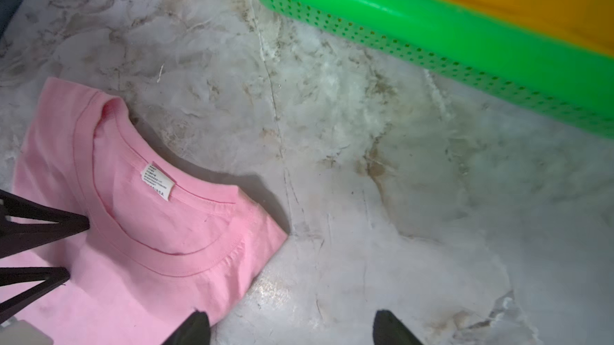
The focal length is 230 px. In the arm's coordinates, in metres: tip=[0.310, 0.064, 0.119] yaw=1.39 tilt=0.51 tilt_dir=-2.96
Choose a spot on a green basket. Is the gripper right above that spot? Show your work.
Green basket: pixel (562, 80)
Where the gripper would land: (318, 256)
Gap right in the picture ~ 0.098 m
Gap up in the picture ~ 0.089 m
Picture right, in the arm's axes = (cos(yaw), sin(yaw)) = (cos(1.39), sin(1.39)) = (0.180, 0.984)
Picture up, in the arm's axes = (-sin(yaw), cos(yaw)) = (-0.984, 0.180)
Move = gap right * picture right + gap up * picture up = 0.098 * (0.180, 0.984) + 0.089 * (-0.984, 0.180) = (-0.070, 0.112) m
Goal = tip + move = (0.310, 0.064) + (-0.070, 0.112) = (0.240, 0.176) m
Distance to move = sqrt((-0.070)**2 + 0.112**2) = 0.132 m
Lined up (within 0.02 m)? 0.132 >= 0.02, so no
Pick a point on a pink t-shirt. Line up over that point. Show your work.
Pink t-shirt: pixel (164, 258)
Where the gripper would land: (318, 256)
Gap right in the picture ~ -0.140 m
Gap up in the picture ~ -0.007 m
Picture right, in the arm's axes = (cos(yaw), sin(yaw)) = (cos(1.39), sin(1.39)) = (0.180, 0.984)
Picture up, in the arm's axes = (-sin(yaw), cos(yaw)) = (-0.984, 0.180)
Move = gap right * picture right + gap up * picture up = -0.140 * (0.180, 0.984) + (-0.007) * (-0.984, 0.180) = (-0.018, -0.139) m
Goal = tip + move = (0.310, 0.064) + (-0.018, -0.139) = (0.292, -0.075) m
Distance to move = sqrt((-0.018)**2 + (-0.139)**2) = 0.140 m
Lined up before moving (within 0.02 m)? 0.140 >= 0.02, so no
